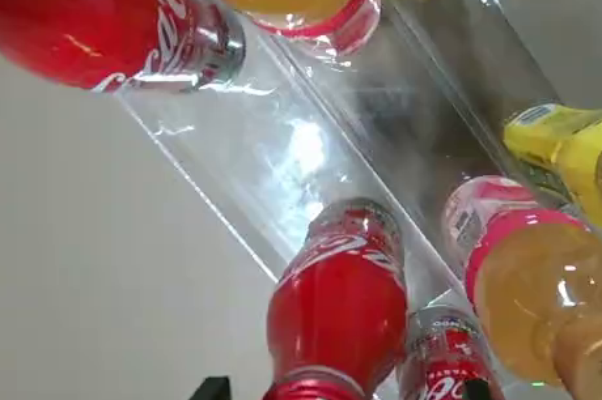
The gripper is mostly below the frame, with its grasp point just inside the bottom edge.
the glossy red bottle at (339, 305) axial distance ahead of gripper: 0.6 cm
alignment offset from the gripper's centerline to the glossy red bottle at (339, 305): Left: 0.3 cm, then up: 2.7 cm
